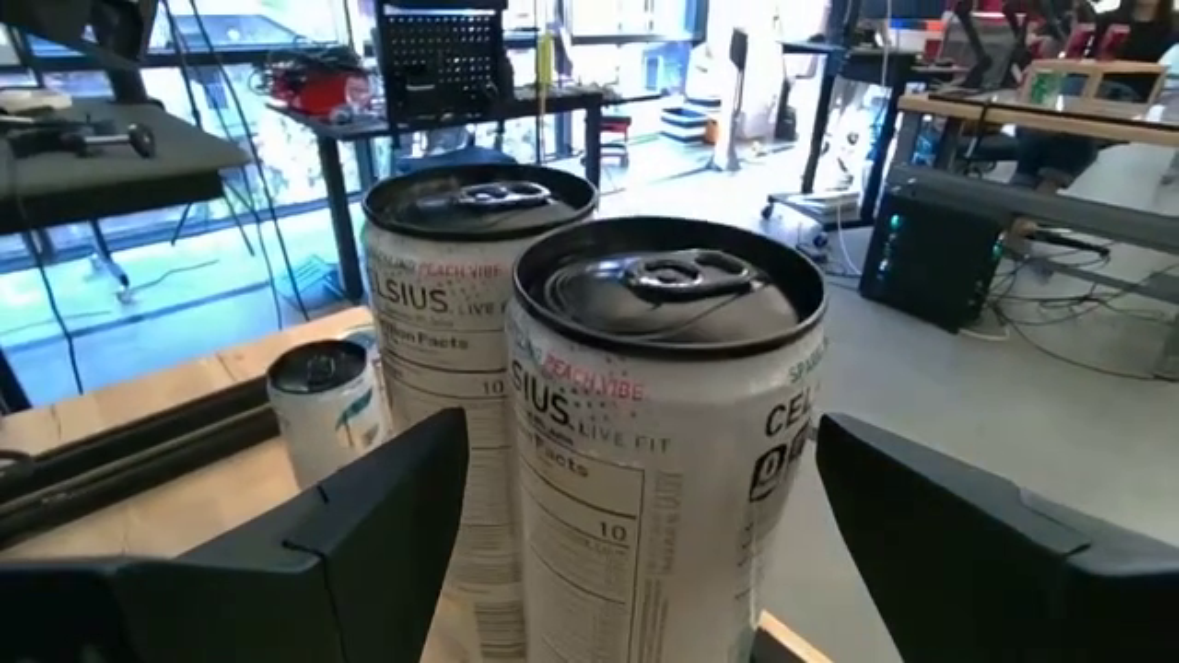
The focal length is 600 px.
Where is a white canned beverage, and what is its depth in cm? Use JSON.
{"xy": [669, 343], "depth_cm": 9.3}
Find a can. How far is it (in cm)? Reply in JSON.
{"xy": [321, 378], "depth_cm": 33.4}
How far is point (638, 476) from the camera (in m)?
0.10
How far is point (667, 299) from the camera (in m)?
0.10
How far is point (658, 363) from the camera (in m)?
0.09
